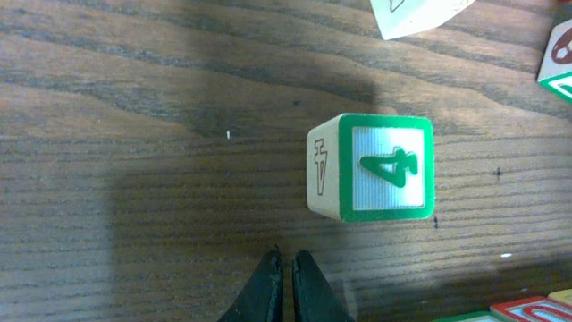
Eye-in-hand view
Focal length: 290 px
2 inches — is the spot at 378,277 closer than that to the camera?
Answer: no
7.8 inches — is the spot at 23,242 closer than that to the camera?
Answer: yes
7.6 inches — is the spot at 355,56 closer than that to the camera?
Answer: yes
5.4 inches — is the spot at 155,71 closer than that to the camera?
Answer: yes
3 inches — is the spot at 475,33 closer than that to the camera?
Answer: no
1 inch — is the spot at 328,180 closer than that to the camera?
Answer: no
